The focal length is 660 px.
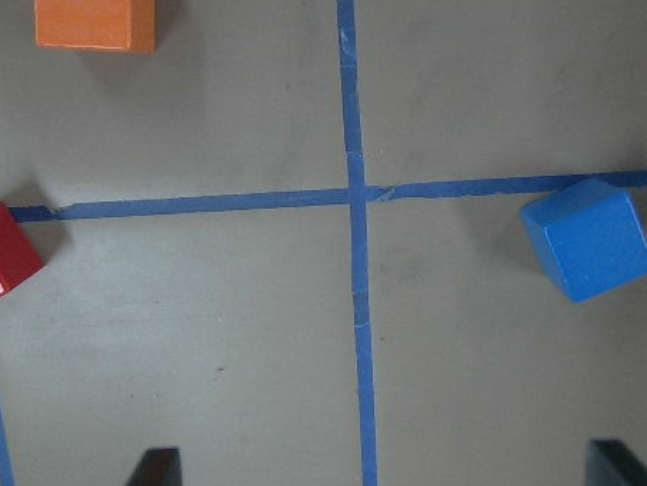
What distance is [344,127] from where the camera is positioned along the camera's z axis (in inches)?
15.55

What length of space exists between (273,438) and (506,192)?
220 millimetres

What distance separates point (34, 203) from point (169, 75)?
11.7 cm

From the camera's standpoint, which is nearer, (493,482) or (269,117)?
(269,117)

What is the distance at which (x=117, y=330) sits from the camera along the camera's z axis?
43.0 centimetres

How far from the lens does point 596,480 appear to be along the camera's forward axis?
0.461ft

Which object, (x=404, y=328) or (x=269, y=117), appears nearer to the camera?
(x=269, y=117)

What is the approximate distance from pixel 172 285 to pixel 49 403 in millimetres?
119

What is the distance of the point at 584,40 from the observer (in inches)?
14.95

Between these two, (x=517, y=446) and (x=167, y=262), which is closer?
(x=167, y=262)

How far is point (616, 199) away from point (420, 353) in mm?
154

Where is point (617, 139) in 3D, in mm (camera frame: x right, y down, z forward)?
(176, -62, 394)

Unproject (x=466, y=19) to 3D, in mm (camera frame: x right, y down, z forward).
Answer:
(82, -129, 378)

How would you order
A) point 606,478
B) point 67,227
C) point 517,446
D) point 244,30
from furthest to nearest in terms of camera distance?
point 517,446, point 67,227, point 244,30, point 606,478

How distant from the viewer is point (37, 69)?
390 millimetres

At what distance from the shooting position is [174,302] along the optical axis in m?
0.425

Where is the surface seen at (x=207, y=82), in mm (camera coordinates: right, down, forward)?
(-68, -95, 390)

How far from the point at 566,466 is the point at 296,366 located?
0.635 feet

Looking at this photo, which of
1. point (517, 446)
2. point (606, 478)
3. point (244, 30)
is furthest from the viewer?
point (517, 446)

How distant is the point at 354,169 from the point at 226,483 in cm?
23.0

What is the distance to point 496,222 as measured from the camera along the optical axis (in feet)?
1.338

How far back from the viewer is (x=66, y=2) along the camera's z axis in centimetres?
33.4

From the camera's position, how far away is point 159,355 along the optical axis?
0.434m
